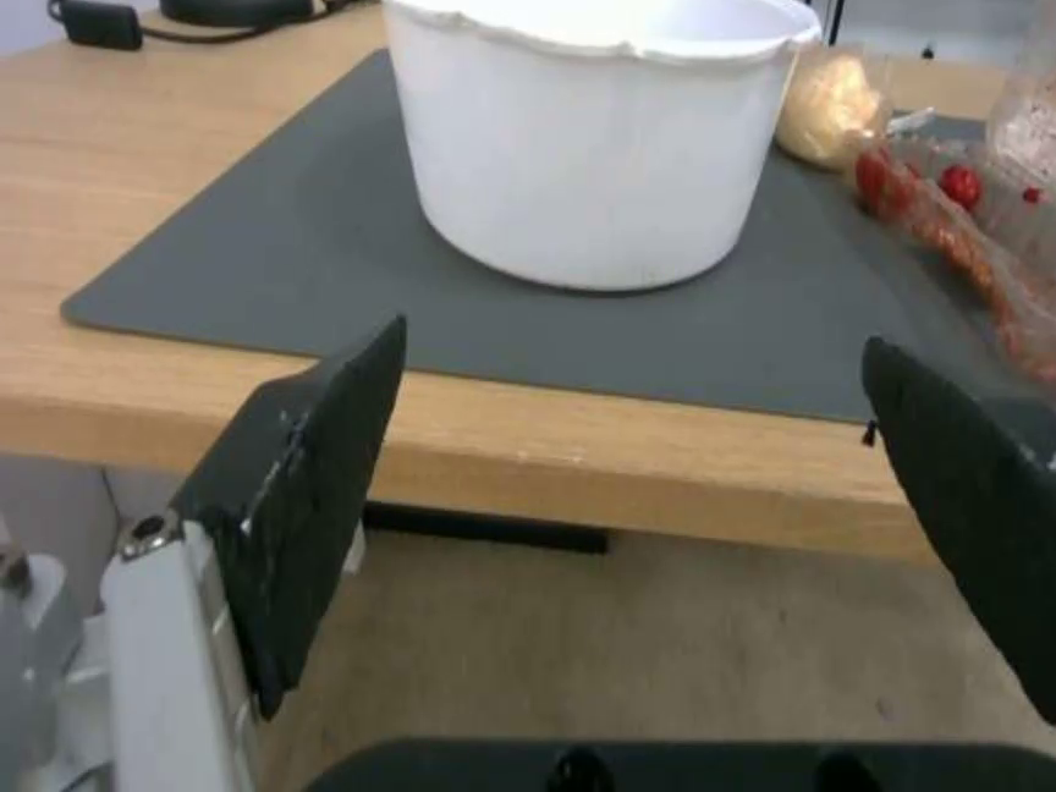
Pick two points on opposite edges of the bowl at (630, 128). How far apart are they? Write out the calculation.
Physical size ~ 18.1 cm
Endpoints: (390, 56), (762, 168)
Size in the image = sqrt((762 - 390)**2 + (168 - 56)**2) = 388 px
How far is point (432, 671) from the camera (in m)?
1.012
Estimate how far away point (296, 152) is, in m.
0.370
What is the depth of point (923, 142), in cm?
38.8
